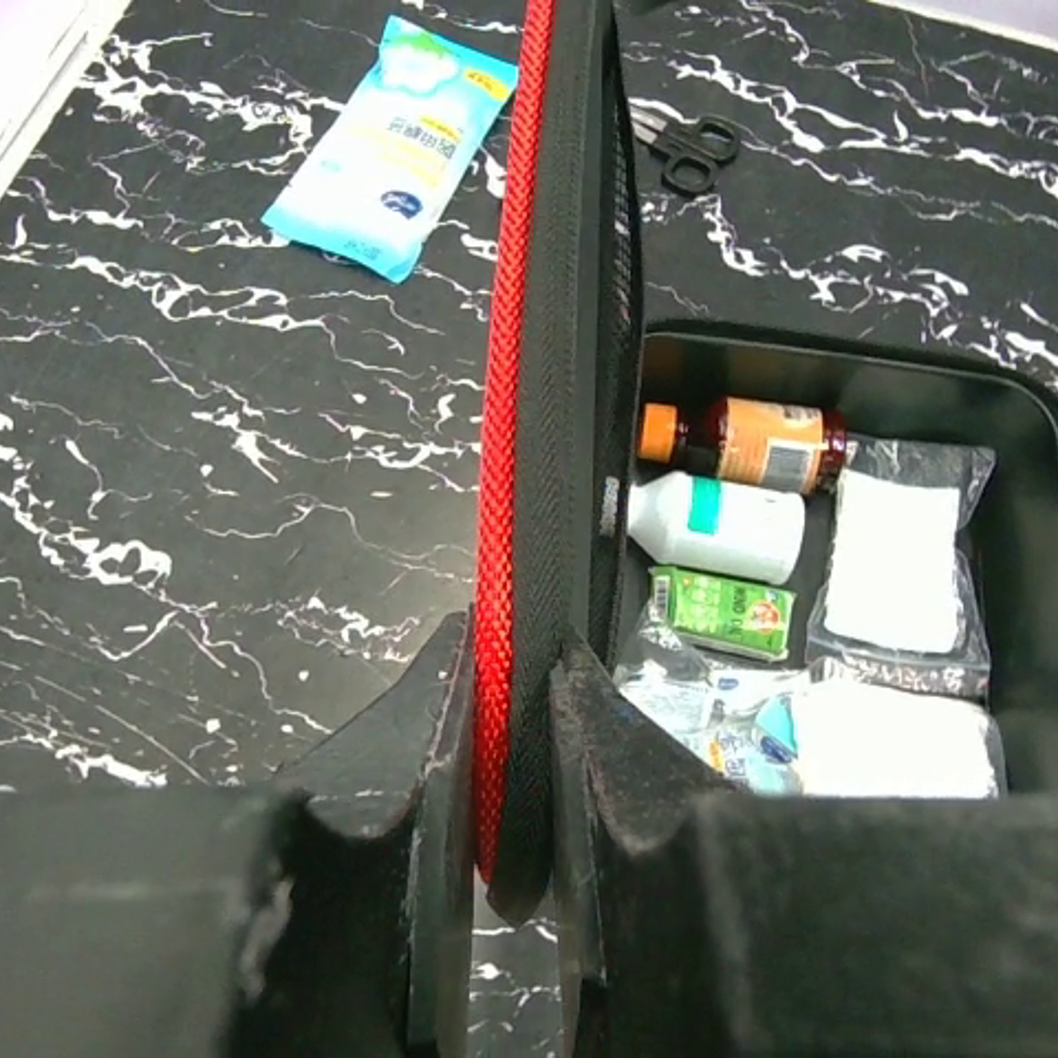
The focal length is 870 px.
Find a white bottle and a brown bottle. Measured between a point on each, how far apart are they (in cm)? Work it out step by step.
White bottle: at (702, 523), depth ≈ 40.9 cm
Brown bottle: at (754, 441), depth ≈ 42.5 cm
Gap in the image plane ≈ 5.0 cm
Depth gap = 42.5 - 40.9 = 1.6 cm
Straight-line distance = sqrt(gap in the image plane^2 + depth gap^2) = sqrt(5.0^2 + 1.6^2) = 5.2 cm
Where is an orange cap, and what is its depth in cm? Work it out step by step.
Location: (662, 417)
Opposite edges: (654, 459), (662, 404)
Apparent size = sqrt((662 - 654)^2 + (459 - 404)^2) = 56 px
Physical size ≈ 2.8 cm
Distance from the camera = focal length * physical size / apparent size = 870 * 2.8 / 56 = 43.5 cm
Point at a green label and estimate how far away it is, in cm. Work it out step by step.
Location: (721, 611)
Opposite edges: (652, 598), (790, 627)
Apparent size = sqrt((790 - 652)^2 + (627 - 598)^2) = 141 px
Physical size ≈ 6.7 cm
Distance from the camera = focal length * physical size / apparent size = 870 * 6.7 / 141 = 41.3 cm
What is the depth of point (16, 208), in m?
0.52
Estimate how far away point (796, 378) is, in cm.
42.3
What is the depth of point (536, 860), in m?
0.12
